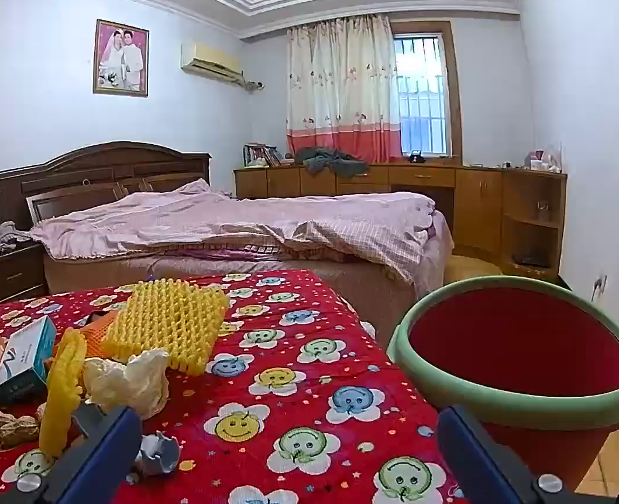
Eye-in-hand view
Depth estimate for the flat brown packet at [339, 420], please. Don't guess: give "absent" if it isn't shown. absent
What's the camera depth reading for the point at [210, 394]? 0.222 meters
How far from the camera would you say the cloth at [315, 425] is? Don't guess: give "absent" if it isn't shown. 0.190 meters
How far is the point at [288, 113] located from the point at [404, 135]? 1.276 meters
